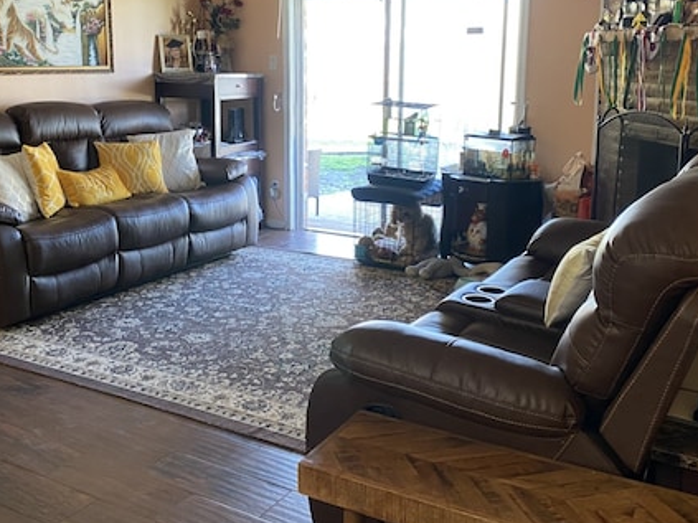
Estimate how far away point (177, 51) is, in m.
6.035
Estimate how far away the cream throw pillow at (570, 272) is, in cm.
235.0
